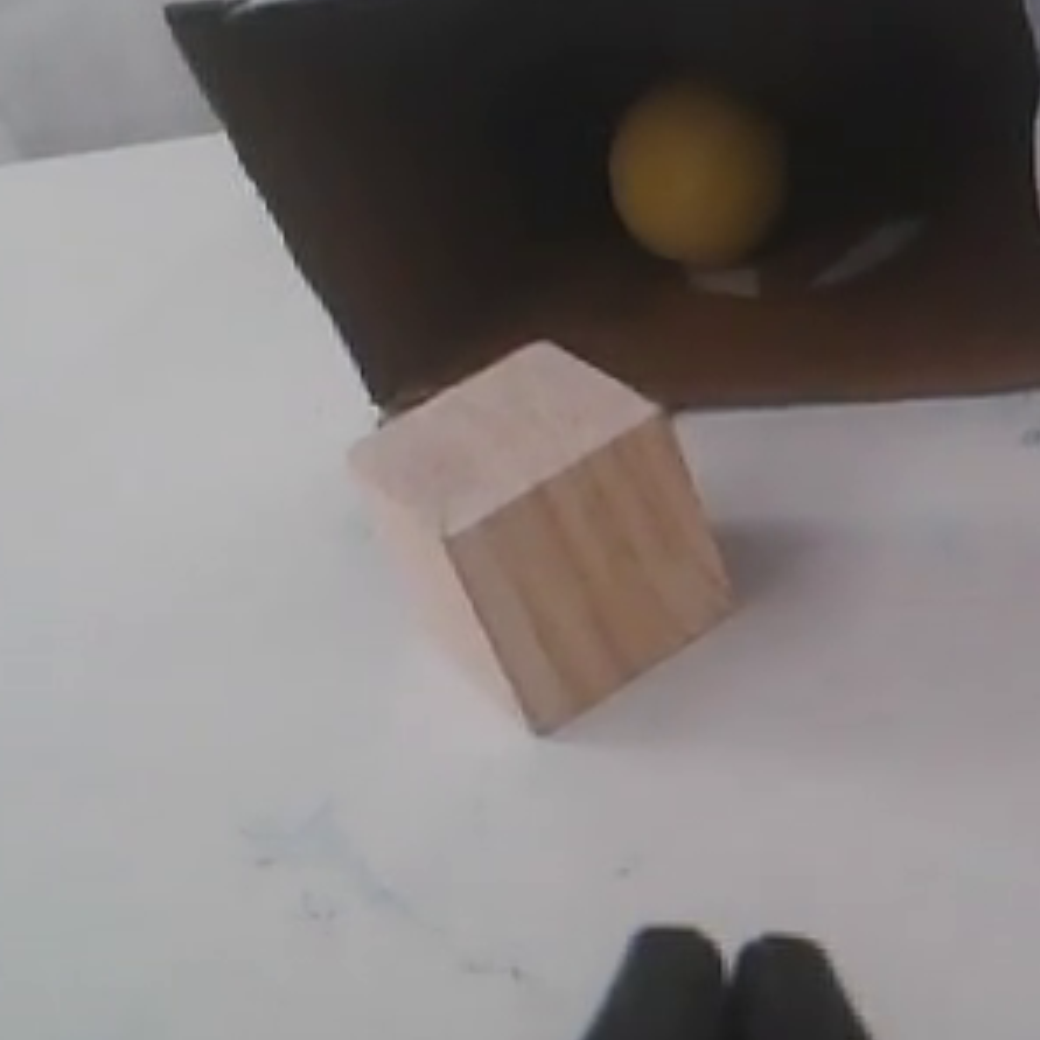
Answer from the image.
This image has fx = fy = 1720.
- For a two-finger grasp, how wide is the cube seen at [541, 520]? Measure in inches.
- ~2.9 inches
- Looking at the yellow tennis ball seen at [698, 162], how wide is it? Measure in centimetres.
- ~5.7 centimetres
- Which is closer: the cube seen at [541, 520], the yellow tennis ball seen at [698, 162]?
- the cube
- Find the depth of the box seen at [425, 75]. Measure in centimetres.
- ~47.9 centimetres
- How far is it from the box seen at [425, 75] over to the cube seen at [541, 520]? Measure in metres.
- ~0.167 metres
